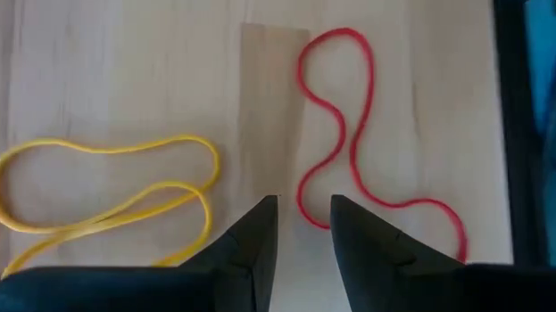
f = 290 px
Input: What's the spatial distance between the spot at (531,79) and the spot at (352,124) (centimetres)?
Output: That's roughly 10.7 cm.
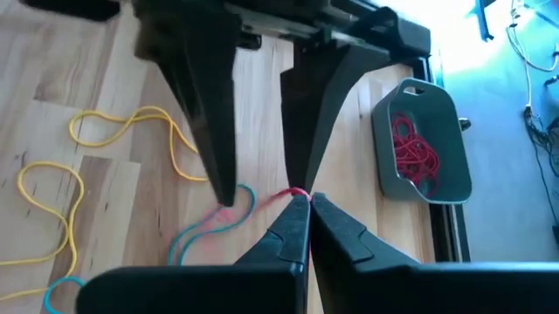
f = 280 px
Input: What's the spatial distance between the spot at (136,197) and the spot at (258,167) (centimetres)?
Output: That's roughly 11.6 cm.
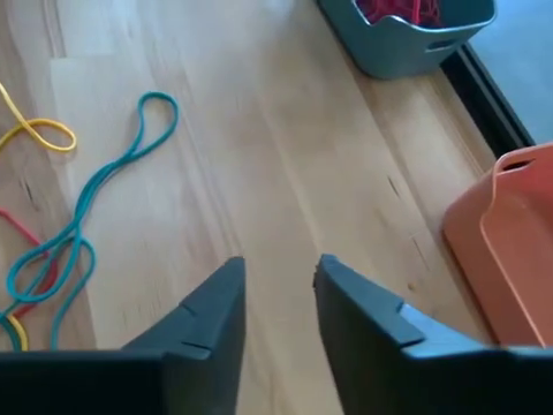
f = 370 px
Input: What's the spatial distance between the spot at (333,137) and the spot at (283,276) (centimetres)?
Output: That's roughly 11.3 cm.
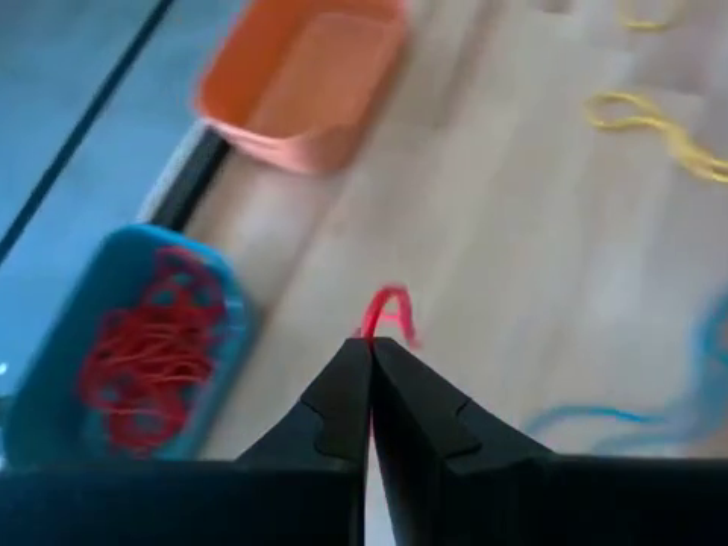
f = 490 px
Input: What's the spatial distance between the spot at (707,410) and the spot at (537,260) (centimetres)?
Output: That's roughly 10.7 cm.
